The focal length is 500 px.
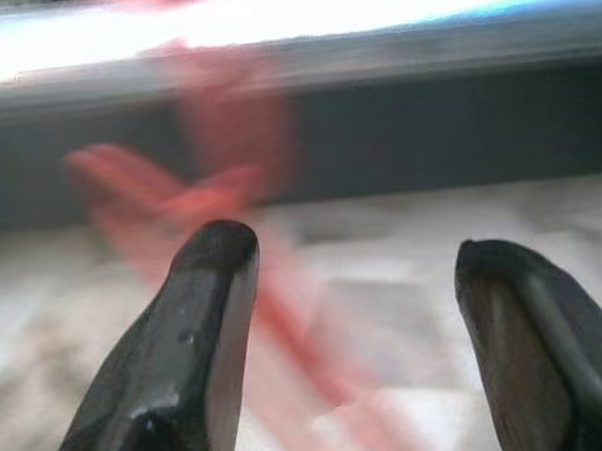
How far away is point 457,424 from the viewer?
900 millimetres

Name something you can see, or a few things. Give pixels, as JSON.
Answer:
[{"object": "red hanger", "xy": [224, 152]}]

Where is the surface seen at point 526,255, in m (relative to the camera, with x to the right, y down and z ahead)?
(0.037, 0.005, 0.082)

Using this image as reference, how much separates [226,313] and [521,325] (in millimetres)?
43

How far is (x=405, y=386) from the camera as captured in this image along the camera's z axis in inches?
37.16

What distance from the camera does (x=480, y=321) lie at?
0.090 meters

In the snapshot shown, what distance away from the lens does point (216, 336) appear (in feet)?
0.214

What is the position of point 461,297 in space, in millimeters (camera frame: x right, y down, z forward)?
(32, 14, 99)

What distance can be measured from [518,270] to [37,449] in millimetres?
1015

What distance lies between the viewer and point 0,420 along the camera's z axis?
92.3cm

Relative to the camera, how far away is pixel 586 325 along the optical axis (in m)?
0.067

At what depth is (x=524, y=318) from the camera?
7.3 centimetres

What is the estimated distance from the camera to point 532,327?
0.071 meters
